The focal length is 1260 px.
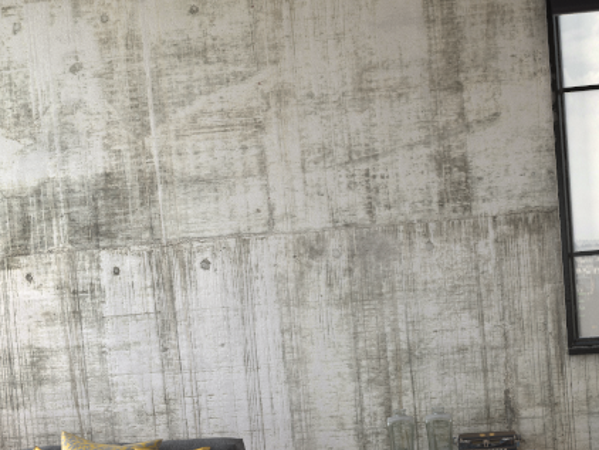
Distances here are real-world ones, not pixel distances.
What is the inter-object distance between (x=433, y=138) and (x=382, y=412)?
5.84 ft

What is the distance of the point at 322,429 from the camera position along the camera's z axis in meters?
8.14

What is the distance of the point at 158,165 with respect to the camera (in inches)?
327

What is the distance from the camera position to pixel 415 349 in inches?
319

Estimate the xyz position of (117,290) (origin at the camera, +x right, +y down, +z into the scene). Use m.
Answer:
(-1.21, 0.43, 8.30)

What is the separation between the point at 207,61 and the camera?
8287 millimetres

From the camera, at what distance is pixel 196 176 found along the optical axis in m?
8.27

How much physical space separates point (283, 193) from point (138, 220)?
974 mm

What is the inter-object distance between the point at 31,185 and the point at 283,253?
175 cm

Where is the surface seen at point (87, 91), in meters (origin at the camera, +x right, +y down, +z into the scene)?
(-1.40, -0.88, 8.36)

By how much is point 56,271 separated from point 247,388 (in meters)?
1.50

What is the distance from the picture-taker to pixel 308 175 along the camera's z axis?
820 centimetres

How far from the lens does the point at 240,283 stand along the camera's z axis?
822 cm

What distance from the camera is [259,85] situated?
8.25 metres

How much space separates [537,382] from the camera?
8025 mm

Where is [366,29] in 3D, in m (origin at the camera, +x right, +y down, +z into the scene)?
(0.42, -1.24, 8.20)

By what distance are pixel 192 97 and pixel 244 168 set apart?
577mm

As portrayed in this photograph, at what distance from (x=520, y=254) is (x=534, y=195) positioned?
0.38 m
